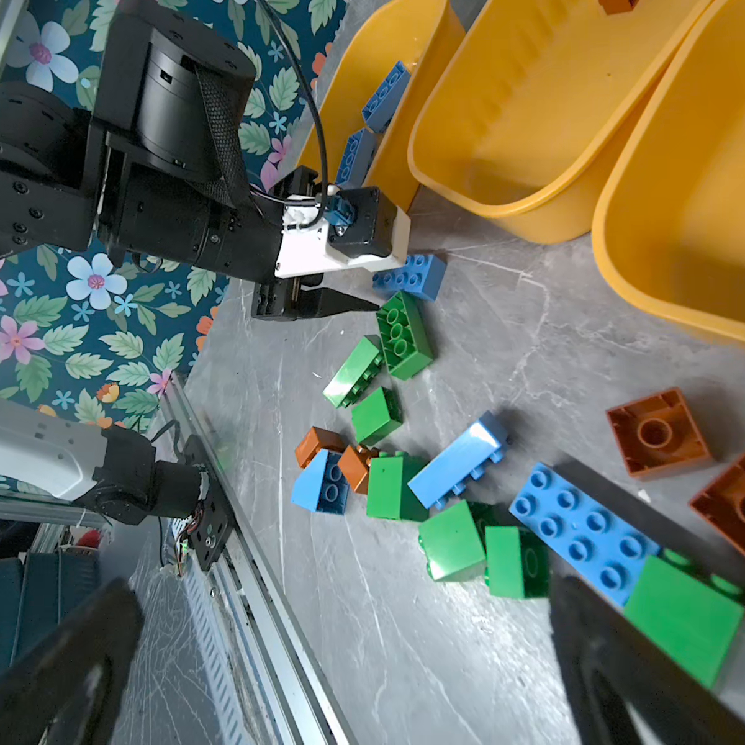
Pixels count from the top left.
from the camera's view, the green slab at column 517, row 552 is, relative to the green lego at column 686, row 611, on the left.
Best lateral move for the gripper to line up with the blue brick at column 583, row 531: right.
